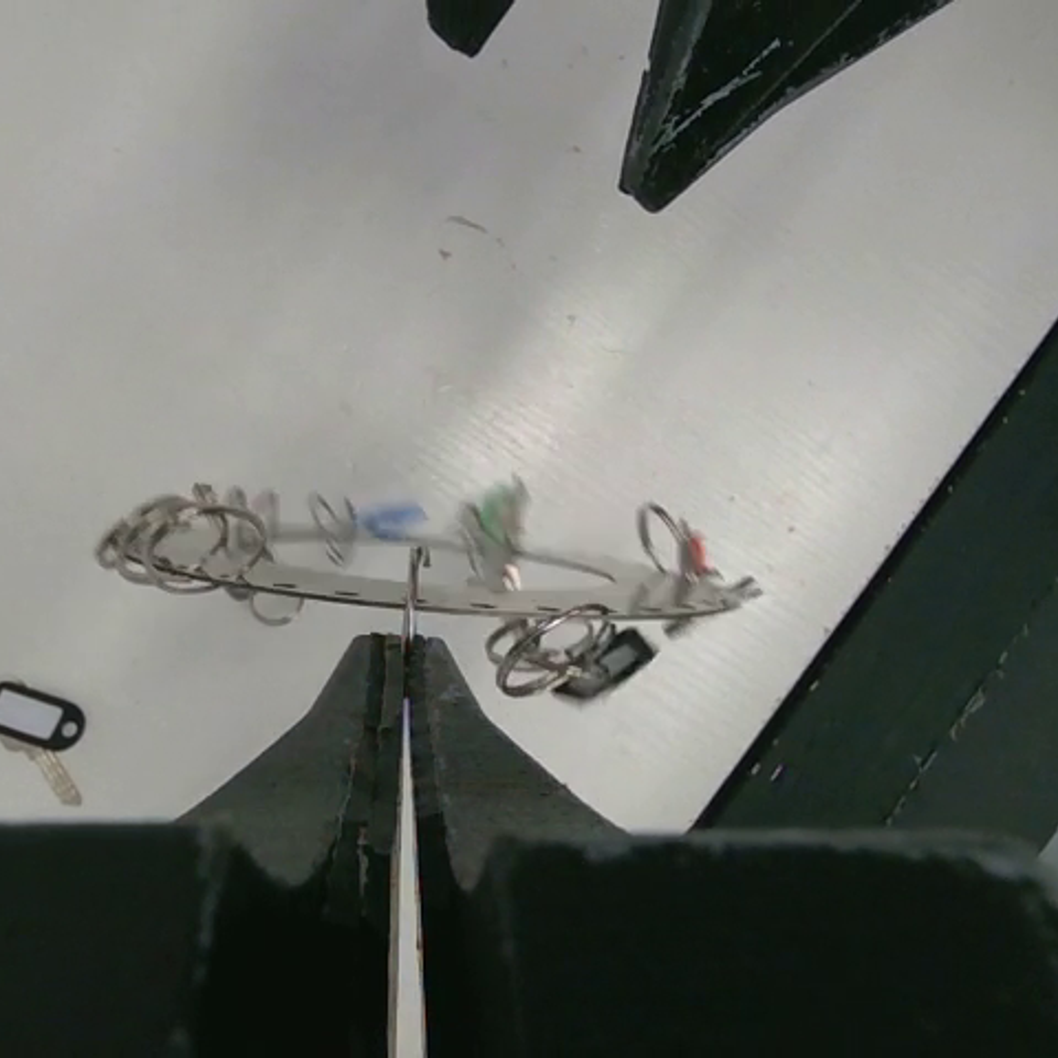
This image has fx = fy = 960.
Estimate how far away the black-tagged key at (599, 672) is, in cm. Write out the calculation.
Physical size ≈ 4.3 cm
Edges: (566, 698), (645, 638)
Size in the image = sqrt((645 - 566)^2 + (698 - 638)^2) = 99 px
Distance = focal length * physical size / size in the image = 960 * 4.3 / 99 = 41.7 cm
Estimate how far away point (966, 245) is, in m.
0.412
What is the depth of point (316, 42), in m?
0.406
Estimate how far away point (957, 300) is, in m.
0.413
